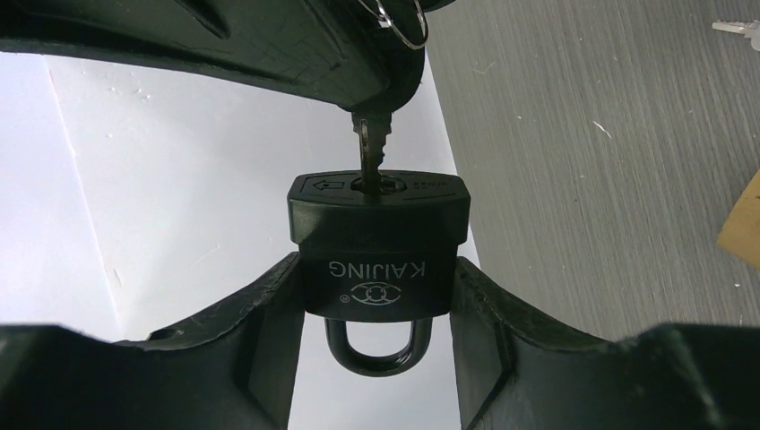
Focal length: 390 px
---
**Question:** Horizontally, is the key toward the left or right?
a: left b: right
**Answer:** b

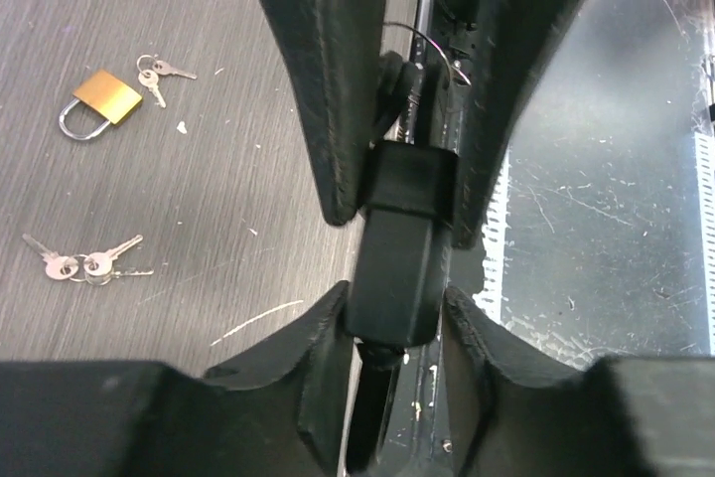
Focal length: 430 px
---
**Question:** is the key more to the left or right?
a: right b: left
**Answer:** b

